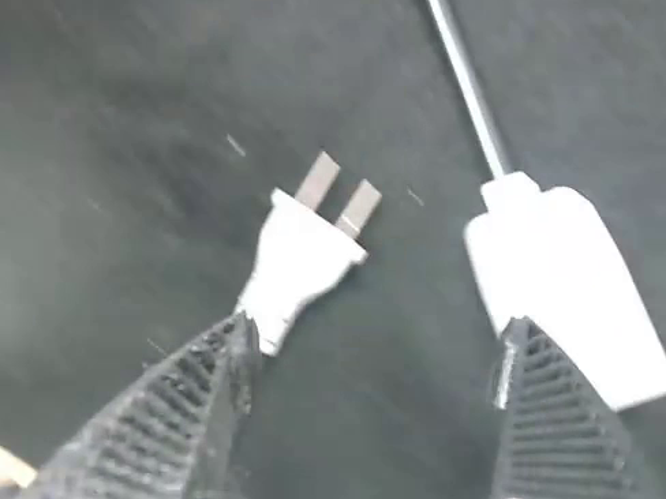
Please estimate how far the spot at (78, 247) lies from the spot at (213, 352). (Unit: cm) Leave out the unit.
8.4
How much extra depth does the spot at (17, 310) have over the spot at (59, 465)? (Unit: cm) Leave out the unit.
9.1
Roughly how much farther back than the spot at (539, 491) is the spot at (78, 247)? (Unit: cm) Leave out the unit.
9.0
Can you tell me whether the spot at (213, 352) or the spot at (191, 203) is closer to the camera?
spot at (213, 352)
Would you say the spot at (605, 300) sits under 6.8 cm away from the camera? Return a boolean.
false
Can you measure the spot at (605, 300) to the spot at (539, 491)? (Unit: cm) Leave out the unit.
8.1
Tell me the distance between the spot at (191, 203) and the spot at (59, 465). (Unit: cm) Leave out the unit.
9.9
